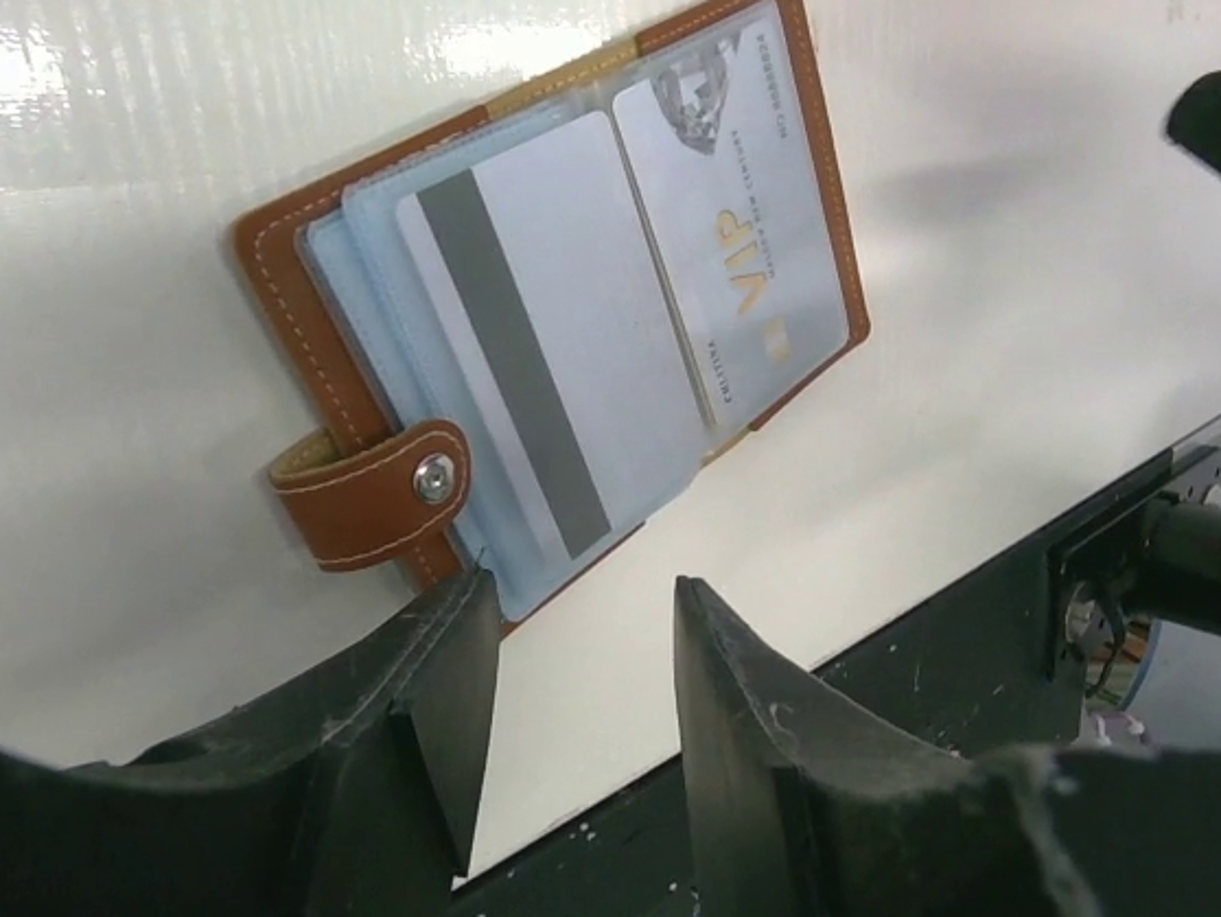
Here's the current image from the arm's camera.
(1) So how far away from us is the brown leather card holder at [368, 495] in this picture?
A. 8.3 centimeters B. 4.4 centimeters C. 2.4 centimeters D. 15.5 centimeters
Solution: D
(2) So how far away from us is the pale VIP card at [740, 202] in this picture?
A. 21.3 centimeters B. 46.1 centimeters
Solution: A
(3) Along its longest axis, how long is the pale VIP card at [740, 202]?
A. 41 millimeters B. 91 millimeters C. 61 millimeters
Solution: B
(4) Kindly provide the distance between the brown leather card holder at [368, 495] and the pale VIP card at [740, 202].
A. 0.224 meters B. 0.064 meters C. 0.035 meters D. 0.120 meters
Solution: D
